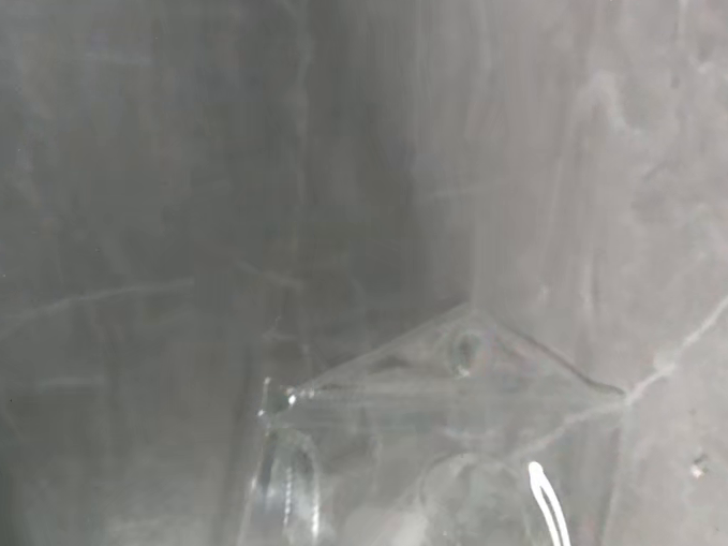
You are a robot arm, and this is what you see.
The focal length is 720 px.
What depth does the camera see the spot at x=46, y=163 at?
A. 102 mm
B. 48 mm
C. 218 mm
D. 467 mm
A. 102 mm
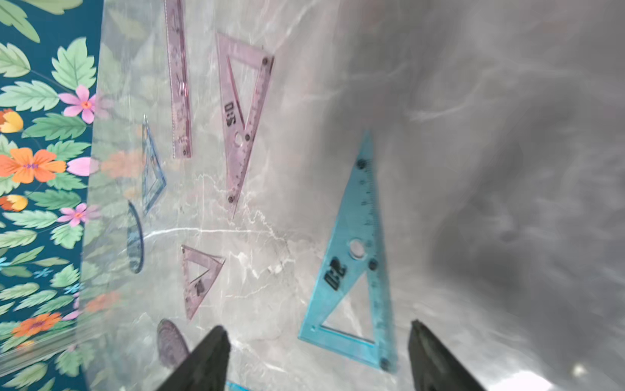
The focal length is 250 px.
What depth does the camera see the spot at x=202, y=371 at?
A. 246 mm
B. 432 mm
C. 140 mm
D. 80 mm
D. 80 mm
